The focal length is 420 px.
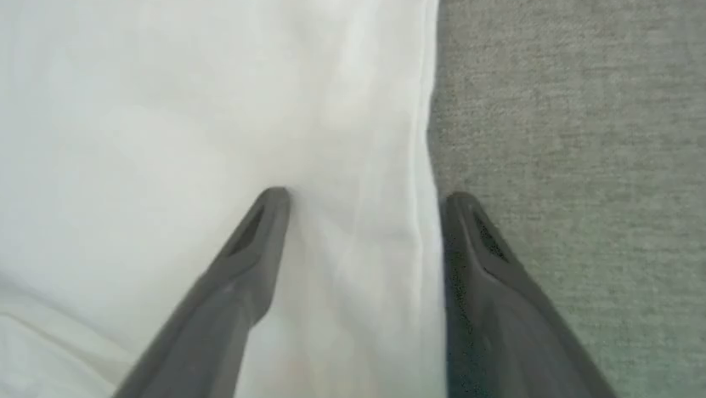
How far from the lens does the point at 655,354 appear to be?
0.082 meters

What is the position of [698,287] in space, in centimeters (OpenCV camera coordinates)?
(6.6, 1.7, 8.0)

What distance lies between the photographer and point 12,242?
0.133 m

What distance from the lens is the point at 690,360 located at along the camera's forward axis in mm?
80

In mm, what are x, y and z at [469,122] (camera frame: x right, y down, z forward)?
(27, -18, 95)

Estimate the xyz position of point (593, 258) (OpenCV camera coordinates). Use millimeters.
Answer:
(49, 12, 86)

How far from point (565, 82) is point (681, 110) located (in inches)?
0.89

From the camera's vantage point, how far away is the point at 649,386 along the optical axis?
0.082 meters

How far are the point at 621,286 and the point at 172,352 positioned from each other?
0.083 meters

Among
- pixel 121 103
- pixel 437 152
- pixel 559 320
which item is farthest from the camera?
pixel 121 103

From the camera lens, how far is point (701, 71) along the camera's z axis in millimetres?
81

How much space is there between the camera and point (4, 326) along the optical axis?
13.7 centimetres

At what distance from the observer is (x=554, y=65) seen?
90mm

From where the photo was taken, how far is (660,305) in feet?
0.269

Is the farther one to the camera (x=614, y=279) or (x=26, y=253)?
(x=26, y=253)

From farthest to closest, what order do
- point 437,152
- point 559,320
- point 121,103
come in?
point 121,103, point 437,152, point 559,320

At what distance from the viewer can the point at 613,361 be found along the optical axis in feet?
0.276

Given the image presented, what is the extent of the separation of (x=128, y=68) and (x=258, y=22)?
0.148ft

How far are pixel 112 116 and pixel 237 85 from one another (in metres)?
0.043

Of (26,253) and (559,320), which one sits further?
(26,253)

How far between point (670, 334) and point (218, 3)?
135 mm

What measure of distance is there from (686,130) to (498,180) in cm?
3.7

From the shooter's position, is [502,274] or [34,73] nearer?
[502,274]
